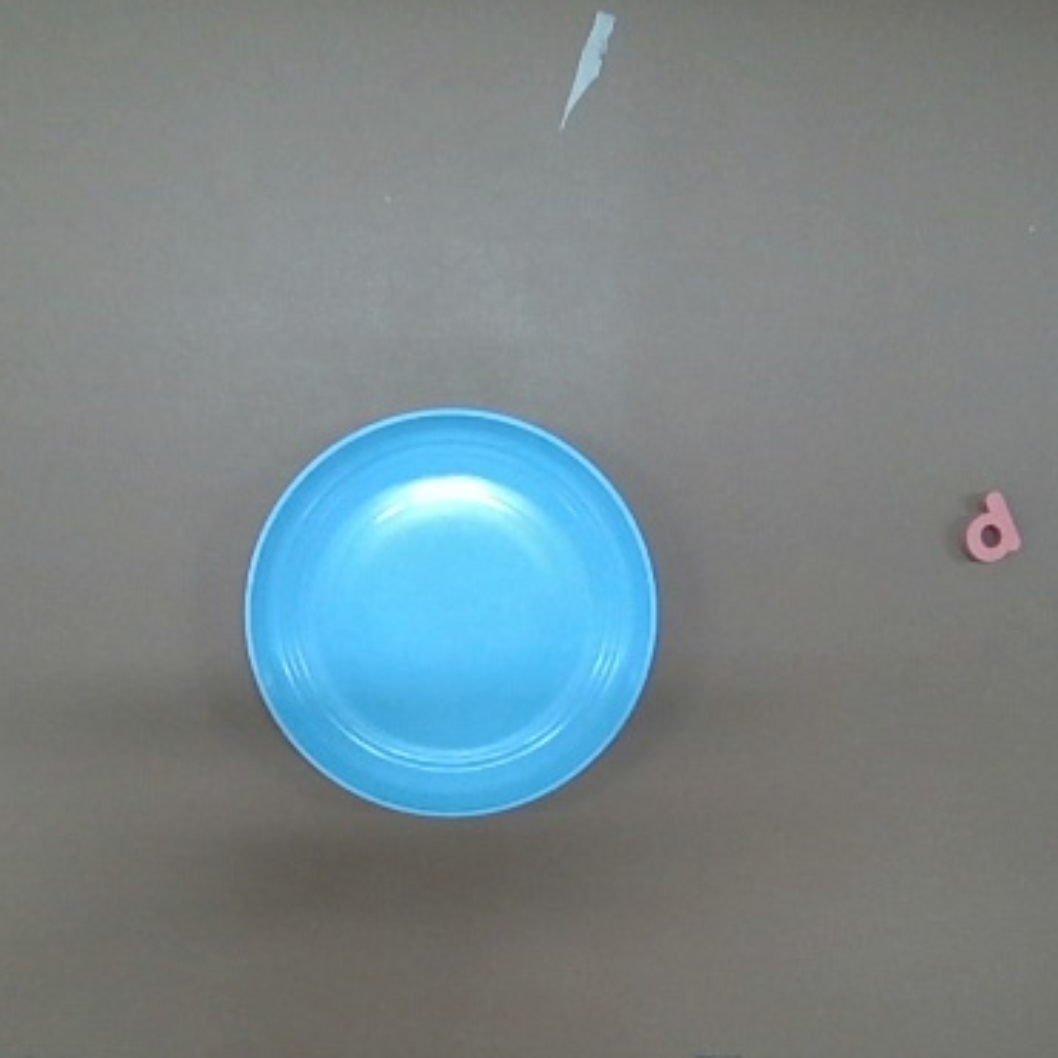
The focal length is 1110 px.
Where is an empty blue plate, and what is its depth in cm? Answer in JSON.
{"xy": [452, 617], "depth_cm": 55.2}
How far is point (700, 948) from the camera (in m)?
0.59
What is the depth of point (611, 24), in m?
0.51
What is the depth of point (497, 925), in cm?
58.6
